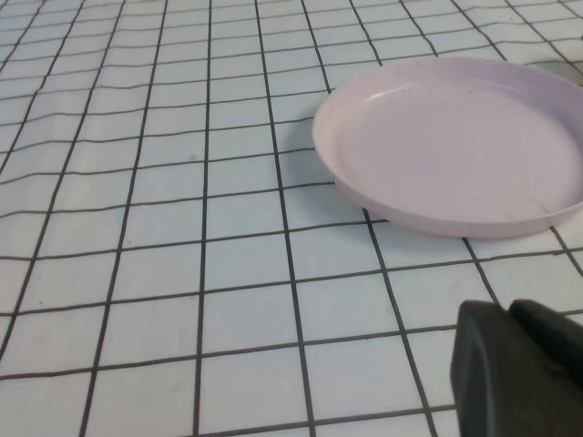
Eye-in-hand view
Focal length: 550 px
> What is the distance between the camera and point (320,167) in cm?
36 cm.
> What's the depth of point (468,150) in this frame in cm?
36 cm.
> Depth to point (555,195), please. Measure in cm.
32 cm.
> How far from the camera would you say point (380,209) is in cm?
30 cm.
> How far off is point (414,175) from whoever took this picture in cm?
34 cm.
> closest to cam between point (443,42) and point (353,317)?
Point (353,317).
